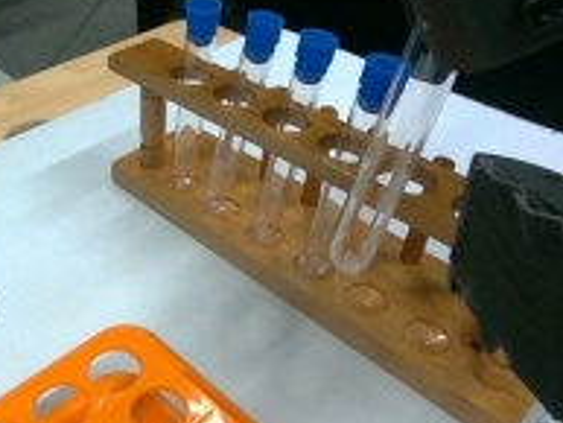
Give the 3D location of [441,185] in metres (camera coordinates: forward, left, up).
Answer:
(0.263, -0.060, 0.011)

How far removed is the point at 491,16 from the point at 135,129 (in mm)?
314

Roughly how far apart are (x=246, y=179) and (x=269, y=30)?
0.373ft

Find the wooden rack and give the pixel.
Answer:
[328,252]

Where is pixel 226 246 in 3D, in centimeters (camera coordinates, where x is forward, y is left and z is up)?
(33.2, 3.0, -1.8)

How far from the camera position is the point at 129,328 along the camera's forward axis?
9.09 inches

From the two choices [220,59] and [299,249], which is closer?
[299,249]

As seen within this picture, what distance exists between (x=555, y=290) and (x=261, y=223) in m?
0.254

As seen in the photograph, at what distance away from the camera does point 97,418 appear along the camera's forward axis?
20.2 cm

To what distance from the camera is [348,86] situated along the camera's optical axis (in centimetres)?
49.3

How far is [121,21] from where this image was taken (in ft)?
6.672

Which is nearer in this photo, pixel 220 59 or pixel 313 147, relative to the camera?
pixel 313 147

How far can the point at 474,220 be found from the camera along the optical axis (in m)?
0.101

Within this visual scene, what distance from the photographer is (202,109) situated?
29.6 cm

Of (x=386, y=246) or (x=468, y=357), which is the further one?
(x=386, y=246)

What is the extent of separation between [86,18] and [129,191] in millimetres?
1836

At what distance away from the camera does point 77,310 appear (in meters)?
0.296

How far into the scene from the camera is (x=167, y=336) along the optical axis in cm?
29.2
